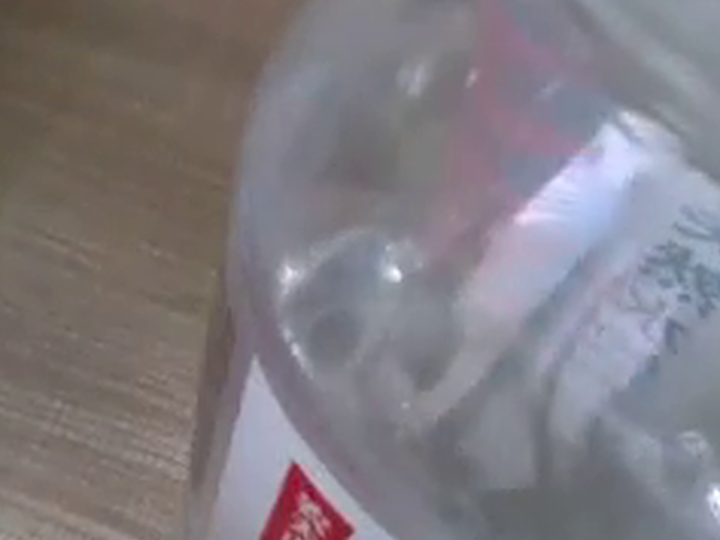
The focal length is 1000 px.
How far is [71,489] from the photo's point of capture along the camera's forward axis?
0.659 ft

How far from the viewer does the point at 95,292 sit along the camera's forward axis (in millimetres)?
230

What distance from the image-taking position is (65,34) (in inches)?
10.81

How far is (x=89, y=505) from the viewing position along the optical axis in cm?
20.0

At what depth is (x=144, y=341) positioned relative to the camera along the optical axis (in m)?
0.225

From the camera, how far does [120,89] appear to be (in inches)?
10.51

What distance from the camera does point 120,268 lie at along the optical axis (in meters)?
0.235

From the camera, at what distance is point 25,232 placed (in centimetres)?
23.4

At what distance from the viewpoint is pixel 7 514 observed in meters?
0.195
